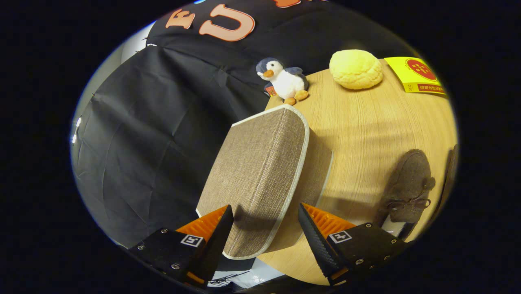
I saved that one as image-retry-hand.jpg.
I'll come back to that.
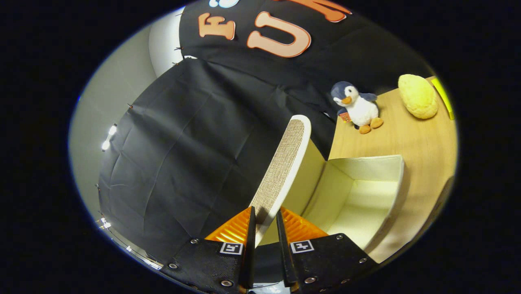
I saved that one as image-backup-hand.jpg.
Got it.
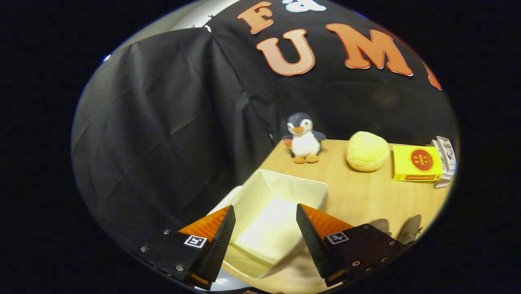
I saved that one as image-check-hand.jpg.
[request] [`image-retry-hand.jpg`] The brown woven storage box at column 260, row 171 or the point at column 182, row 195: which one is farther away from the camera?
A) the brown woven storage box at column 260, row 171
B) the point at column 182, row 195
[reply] B)
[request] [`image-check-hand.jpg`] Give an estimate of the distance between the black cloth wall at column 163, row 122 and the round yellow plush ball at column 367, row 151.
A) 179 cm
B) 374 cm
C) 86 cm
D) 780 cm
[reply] C)
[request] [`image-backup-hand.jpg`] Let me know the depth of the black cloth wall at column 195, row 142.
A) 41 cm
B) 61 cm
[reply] B)
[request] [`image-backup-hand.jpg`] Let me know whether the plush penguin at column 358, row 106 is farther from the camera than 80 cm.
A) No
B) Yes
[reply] A)
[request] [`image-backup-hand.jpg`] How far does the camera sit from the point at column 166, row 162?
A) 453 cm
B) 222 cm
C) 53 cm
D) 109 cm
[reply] C)
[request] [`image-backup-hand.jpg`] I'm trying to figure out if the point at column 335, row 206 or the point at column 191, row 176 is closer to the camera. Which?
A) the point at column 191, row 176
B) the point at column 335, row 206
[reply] B)
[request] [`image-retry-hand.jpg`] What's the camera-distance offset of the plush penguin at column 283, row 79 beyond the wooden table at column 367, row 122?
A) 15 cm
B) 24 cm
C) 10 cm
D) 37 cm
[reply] A)
